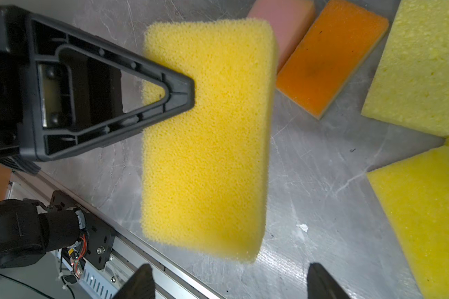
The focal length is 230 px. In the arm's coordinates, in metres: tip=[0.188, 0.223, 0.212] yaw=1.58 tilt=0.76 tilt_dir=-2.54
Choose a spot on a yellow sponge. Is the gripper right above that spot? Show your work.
Yellow sponge: at (208, 139)
Spot straight below the gripper: (252, 255)
Gap right in the picture ≈ -0.019 m
Gap up in the picture ≈ 0.056 m
Picture right, in the arm's axes = (cos(yaw), sin(yaw)) = (cos(1.58), sin(1.58)) = (-0.009, 1.000)
Picture up, in the arm's axes = (-sin(yaw), cos(yaw)) = (-1.000, -0.009)
Move = gap right × picture right + gap up × picture up = -0.019 × (-0.009, 1.000) + 0.056 × (-1.000, -0.009) = (-0.056, -0.020) m
New position = tip + move = (0.188, 0.223) + (-0.056, -0.020) = (0.132, 0.203) m
Distance to move = √((-0.056)² + (-0.020)²) = 0.059 m
Lined up (within 0.02 m)? 0.059 ≥ 0.02, so no
